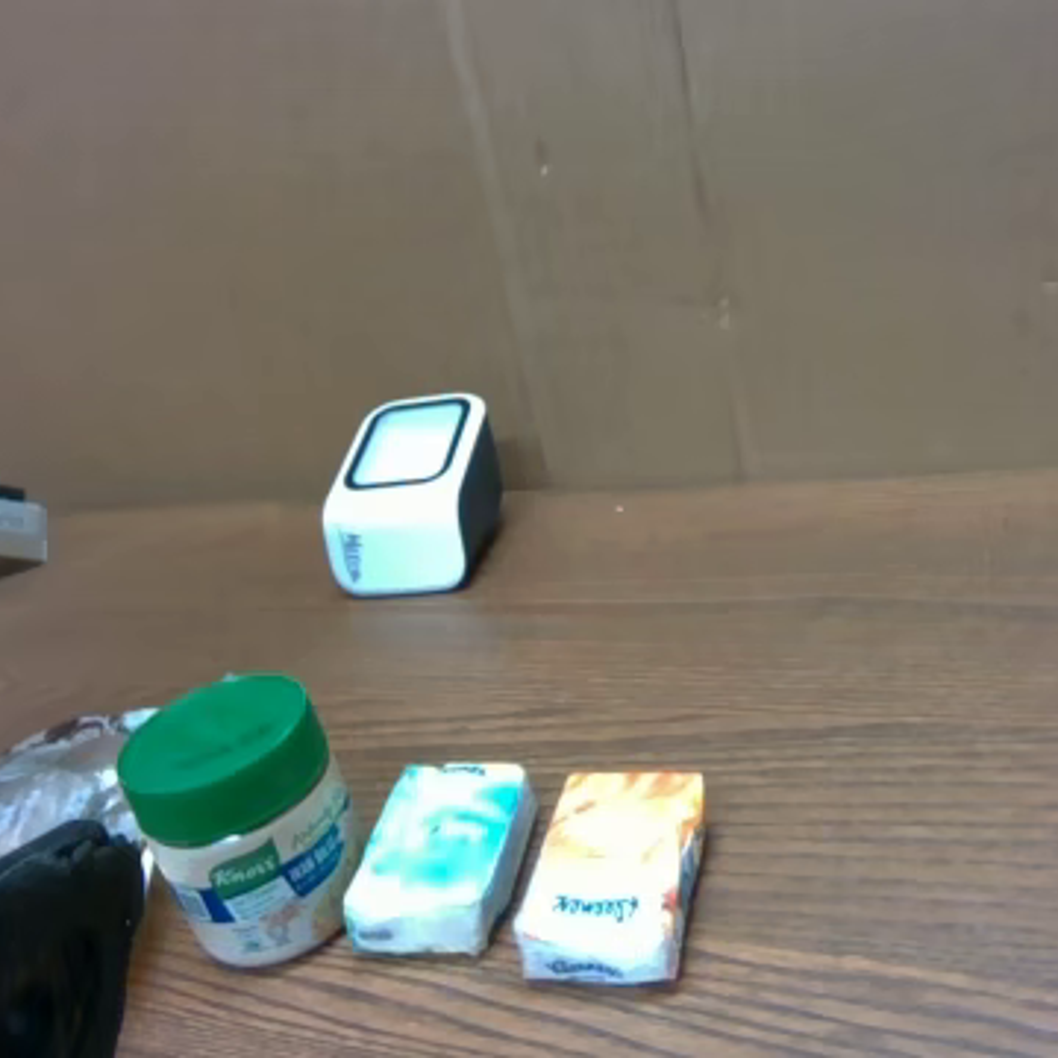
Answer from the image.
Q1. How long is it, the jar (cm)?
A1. 10.1 centimetres.

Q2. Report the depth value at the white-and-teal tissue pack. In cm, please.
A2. 32.3 centimetres.

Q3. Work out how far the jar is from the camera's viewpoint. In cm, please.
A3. 31.0 centimetres.

